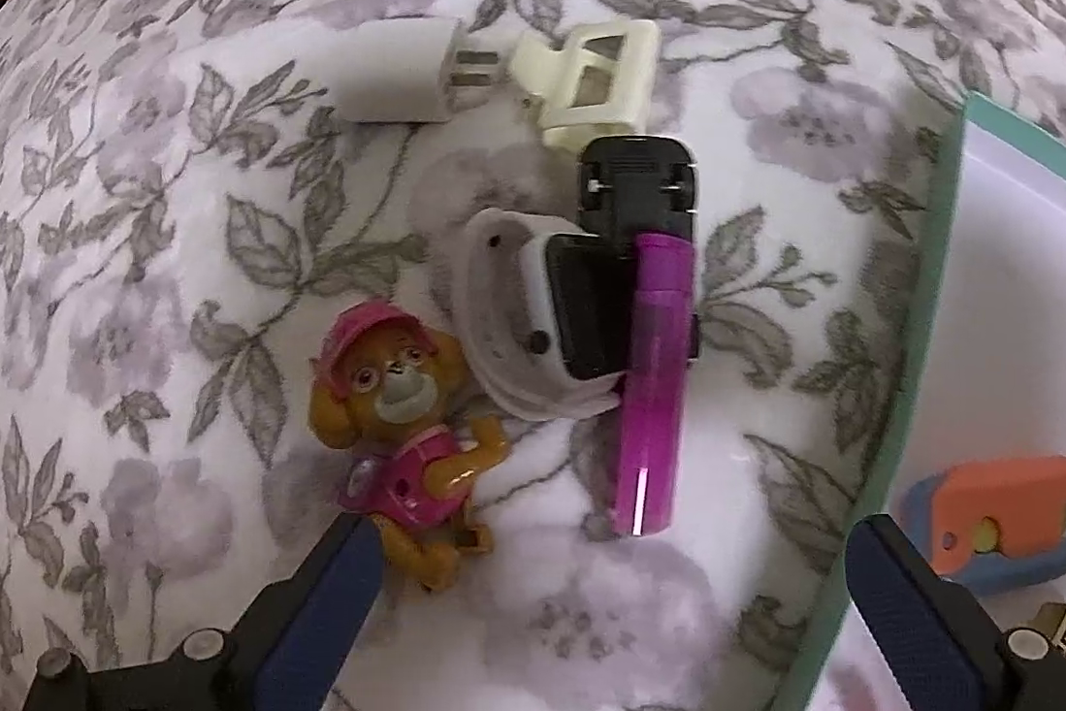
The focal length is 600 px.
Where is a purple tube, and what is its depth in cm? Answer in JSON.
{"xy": [652, 383], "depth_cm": 15.3}
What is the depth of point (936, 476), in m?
0.155
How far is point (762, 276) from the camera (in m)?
0.190
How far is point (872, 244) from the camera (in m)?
0.195
